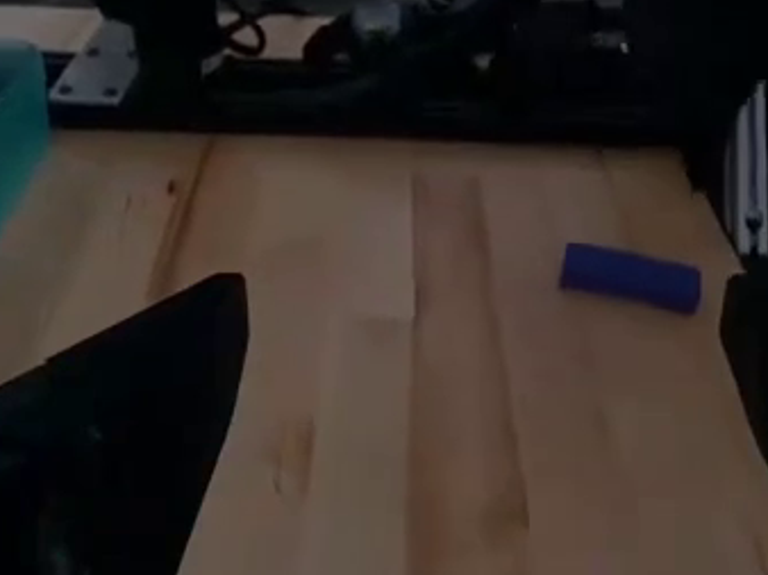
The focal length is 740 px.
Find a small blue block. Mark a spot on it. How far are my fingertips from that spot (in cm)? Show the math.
Where the fingertips would meet: pixel (493, 315), depth ≈ 11.0 cm
Small blue block: pixel (605, 271), depth ≈ 41.3 cm
Ahead = object depth - fingertip depth = 41.3 - 11.0 = 30.3 cm
Right of the fingertips ≈ 9.1 cm
Down from the fingertips ≈ 2.9 cm
Total distance = sqrt(ahead^2 + right^2 + down^2) = sqrt(30.3^2 + 9.1^2 + 2.9^2) = 31.8 cm
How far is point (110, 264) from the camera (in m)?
0.41
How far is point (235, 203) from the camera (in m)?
0.46
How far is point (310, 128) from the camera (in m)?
0.52
